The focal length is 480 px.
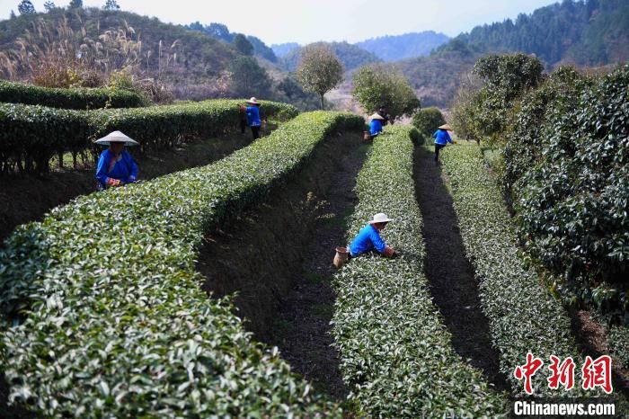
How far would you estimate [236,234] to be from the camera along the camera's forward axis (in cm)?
946

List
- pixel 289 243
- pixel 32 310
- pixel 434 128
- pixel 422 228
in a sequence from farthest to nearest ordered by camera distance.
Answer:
pixel 434 128, pixel 422 228, pixel 289 243, pixel 32 310

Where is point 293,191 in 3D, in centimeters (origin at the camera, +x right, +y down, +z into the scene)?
(-59, -49, 1339)

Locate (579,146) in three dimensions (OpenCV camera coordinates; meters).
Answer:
(4.73, -1.13, 8.62)

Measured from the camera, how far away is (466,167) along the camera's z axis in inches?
795

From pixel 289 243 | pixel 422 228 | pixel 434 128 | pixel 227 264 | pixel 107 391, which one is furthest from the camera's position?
pixel 434 128

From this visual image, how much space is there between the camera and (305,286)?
33.0ft

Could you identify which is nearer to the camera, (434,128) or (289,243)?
(289,243)

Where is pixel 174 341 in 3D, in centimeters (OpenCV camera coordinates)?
(-109, 102, 375)

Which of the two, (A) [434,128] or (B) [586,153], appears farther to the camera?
(A) [434,128]

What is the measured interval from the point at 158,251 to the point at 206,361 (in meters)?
2.46

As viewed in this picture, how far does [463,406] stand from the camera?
5.27m

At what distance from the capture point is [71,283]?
4.62 m

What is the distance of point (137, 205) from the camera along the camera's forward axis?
708 cm

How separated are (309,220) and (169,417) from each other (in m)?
10.0

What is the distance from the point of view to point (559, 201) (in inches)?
320

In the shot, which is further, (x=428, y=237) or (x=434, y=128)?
(x=434, y=128)

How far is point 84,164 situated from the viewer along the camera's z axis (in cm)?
1151

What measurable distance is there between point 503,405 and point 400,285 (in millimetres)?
2885

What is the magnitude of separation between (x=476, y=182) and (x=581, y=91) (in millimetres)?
8219

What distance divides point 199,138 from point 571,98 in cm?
1204

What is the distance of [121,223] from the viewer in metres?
6.36

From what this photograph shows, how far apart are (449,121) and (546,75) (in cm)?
2732
